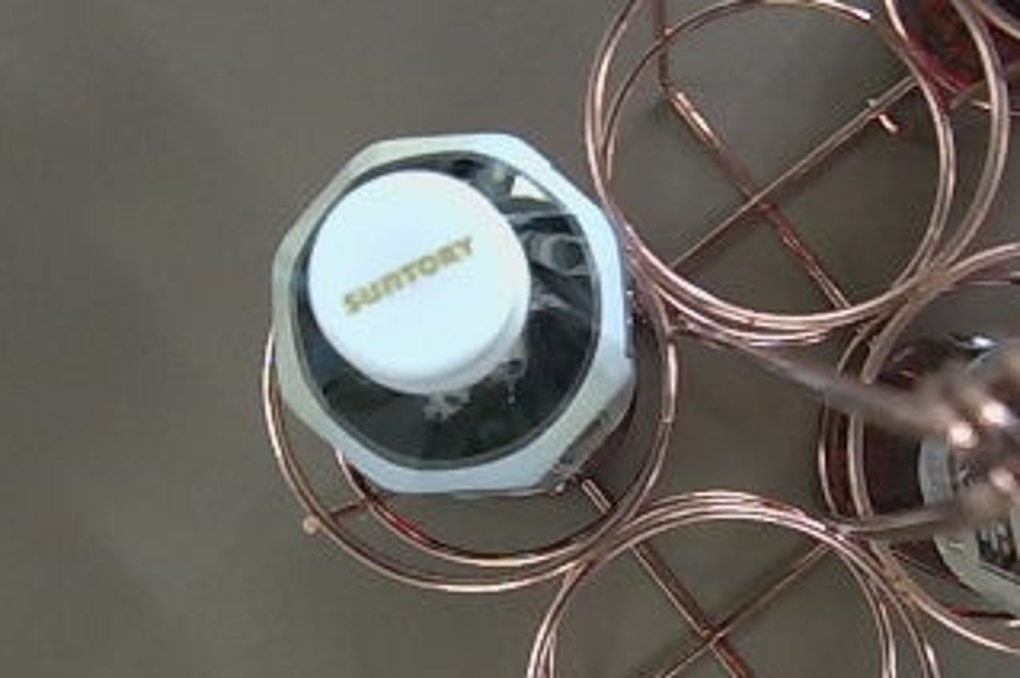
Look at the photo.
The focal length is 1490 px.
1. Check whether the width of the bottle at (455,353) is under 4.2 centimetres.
No.
